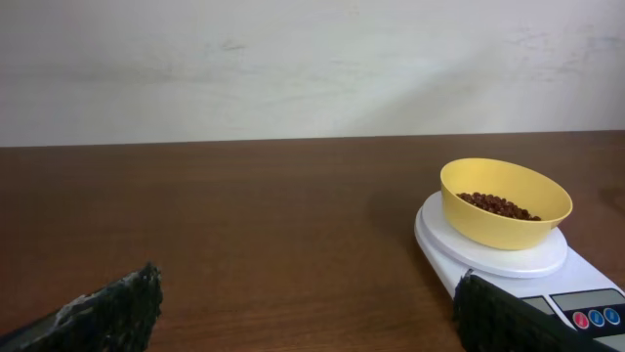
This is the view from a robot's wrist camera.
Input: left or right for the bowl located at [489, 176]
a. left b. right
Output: b
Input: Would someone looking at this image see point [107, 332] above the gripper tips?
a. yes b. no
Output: b
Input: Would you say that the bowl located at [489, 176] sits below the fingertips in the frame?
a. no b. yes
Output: a
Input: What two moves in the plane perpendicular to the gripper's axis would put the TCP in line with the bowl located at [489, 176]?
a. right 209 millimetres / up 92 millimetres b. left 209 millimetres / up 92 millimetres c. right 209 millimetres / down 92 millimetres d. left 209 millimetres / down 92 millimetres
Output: c
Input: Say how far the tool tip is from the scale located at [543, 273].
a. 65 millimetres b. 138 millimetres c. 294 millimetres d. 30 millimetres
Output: c
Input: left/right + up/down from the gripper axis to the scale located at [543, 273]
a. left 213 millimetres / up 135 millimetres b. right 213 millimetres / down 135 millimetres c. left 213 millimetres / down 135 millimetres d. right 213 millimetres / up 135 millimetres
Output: b
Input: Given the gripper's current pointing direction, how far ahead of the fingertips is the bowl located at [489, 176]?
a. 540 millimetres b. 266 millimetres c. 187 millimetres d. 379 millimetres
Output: b
